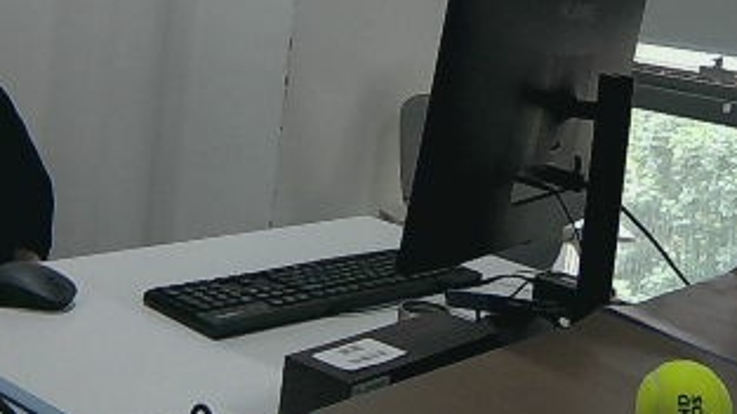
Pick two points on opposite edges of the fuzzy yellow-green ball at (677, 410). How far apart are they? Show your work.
True size ≈ 6.6 cm
Edges: (636, 410), (731, 410)
Apparent size = 731 − 636 = 95 px
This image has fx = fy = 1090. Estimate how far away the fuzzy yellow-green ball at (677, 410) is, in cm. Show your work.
Depth = focal length × true size / apparent size = 1090 × 6.6 / 95 = 75.7 cm
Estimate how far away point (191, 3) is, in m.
2.570
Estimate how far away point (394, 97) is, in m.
2.709
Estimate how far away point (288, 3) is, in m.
2.404
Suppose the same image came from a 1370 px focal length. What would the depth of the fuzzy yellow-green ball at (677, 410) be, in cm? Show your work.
Depth = focal length × true size / apparent size = 1370 × 6.6 / 95 = 95.2 cm
